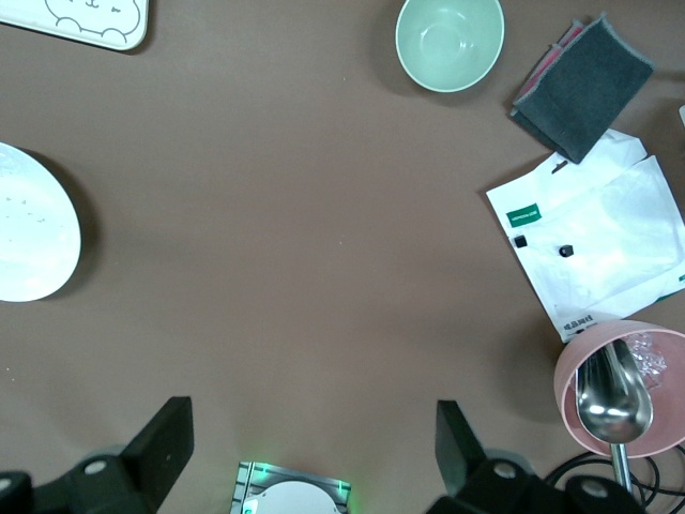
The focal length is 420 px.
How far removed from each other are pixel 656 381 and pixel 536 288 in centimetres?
22.2

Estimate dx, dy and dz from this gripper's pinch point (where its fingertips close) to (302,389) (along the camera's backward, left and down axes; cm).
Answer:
(-49.1, 5.7, 14.7)

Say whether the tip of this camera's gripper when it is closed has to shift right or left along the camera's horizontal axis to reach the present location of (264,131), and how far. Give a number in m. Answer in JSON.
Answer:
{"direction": "left", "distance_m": 0.095}

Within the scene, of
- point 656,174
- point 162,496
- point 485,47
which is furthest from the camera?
point 656,174

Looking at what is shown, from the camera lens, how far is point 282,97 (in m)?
0.531

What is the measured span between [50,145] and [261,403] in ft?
1.580

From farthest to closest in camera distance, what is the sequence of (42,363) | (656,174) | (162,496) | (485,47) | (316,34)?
(42,363), (656,174), (316,34), (485,47), (162,496)

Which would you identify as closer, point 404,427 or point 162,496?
point 162,496

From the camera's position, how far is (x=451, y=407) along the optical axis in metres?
0.140

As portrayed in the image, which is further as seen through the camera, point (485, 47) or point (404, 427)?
point (404, 427)

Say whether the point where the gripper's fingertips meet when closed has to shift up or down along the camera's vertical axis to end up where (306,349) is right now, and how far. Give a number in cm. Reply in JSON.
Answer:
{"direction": "down", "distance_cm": 7.9}

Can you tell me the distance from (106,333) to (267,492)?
374 millimetres

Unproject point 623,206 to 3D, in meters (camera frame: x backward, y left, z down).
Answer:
(-0.554, -0.375, -0.071)

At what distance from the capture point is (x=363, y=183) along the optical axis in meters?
0.559

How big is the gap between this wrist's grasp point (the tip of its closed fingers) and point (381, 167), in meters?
0.433

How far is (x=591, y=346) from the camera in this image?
0.534 metres

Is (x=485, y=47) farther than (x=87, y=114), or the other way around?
(x=87, y=114)

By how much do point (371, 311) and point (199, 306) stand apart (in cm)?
25.8

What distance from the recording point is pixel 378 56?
513 millimetres

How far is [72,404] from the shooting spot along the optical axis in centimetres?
67.7

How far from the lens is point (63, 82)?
0.533 meters

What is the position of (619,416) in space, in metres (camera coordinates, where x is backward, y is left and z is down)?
(-0.559, -0.373, 0.214)

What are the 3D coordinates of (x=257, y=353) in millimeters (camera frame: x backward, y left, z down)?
(-639, 136, 147)

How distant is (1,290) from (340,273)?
19.13 inches

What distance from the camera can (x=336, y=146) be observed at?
54.6cm

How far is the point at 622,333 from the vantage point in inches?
20.72

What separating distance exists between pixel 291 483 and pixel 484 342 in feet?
1.329
